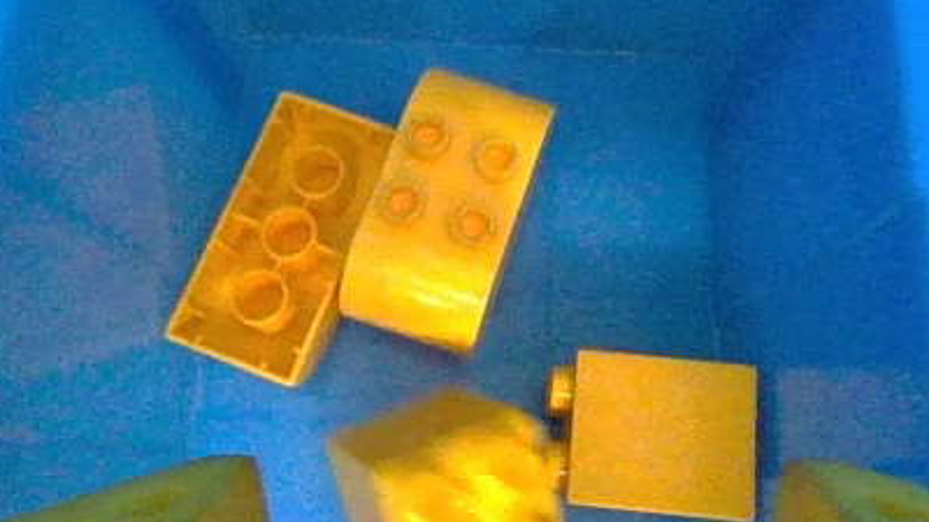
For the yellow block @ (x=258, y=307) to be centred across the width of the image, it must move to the right.
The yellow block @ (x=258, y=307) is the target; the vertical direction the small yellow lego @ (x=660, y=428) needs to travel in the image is up.
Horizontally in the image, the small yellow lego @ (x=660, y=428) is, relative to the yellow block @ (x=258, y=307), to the right.
